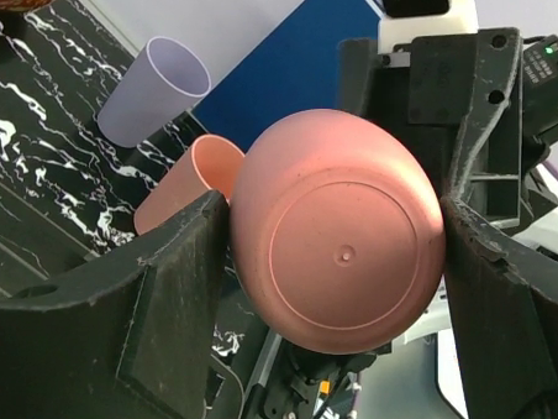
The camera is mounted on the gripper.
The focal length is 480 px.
### Would a person facing the camera need to reach to their left to get the cup?
No

### Which side of the cup do I nudge, right or left, so it ends up closer to the middle of the image?
Left

